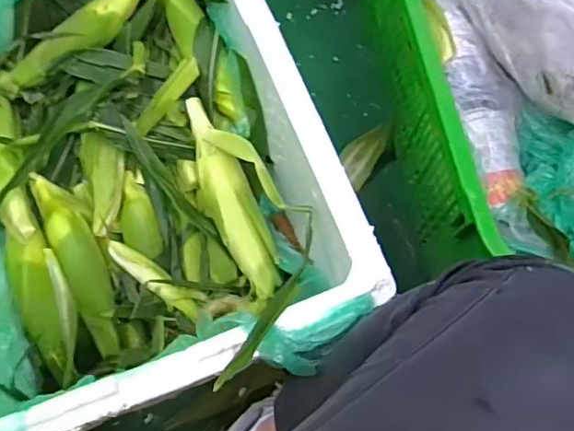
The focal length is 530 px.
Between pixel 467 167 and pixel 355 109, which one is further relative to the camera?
pixel 355 109

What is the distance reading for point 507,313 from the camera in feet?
1.154

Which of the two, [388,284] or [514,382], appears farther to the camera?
[388,284]

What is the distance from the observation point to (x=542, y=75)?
25.52 inches

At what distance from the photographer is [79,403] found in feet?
1.515

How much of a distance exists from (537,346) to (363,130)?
1.992 ft

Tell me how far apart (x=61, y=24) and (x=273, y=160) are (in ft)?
1.210

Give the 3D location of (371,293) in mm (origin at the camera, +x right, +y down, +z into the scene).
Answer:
(77, 73, 511)

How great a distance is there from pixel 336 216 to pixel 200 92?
312 mm

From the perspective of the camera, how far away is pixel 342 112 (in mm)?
927

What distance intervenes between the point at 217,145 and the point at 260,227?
122mm

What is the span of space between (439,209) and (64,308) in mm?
503

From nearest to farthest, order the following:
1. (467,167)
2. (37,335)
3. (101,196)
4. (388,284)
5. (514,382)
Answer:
1. (514,382)
2. (388,284)
3. (467,167)
4. (37,335)
5. (101,196)

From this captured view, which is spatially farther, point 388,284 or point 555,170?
point 555,170

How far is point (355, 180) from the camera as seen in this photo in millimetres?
885

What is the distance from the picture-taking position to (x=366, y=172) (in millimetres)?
877

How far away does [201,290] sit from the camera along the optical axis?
72.6 cm

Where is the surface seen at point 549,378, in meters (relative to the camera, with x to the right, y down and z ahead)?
(0.152, 0.095, 0.330)

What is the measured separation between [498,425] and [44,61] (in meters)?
0.727

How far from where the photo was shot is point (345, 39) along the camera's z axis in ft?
3.152

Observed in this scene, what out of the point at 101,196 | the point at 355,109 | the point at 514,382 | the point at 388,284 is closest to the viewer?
the point at 514,382

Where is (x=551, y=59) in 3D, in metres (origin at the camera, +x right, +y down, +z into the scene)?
(0.290, -0.174, 0.631)

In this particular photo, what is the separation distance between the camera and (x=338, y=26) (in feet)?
3.178
